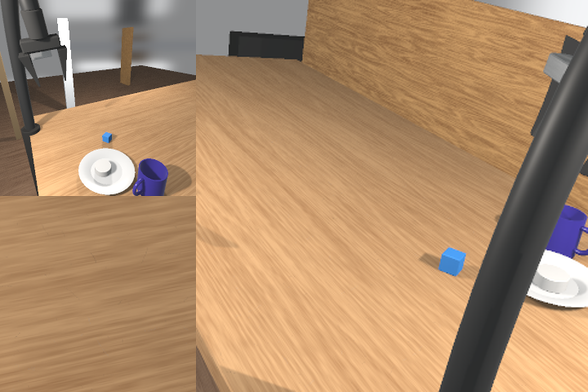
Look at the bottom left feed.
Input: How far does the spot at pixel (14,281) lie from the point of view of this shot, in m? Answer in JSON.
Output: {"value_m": 0.361}
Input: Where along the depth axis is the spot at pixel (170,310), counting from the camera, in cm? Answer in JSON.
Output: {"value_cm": 39.0}
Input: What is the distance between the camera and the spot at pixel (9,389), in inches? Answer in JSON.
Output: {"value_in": 14.4}
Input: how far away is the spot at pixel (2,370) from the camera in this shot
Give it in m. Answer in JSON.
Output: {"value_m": 0.364}
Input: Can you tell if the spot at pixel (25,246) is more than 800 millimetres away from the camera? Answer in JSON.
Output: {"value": false}
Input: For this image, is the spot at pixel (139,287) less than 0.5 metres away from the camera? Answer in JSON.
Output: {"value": true}
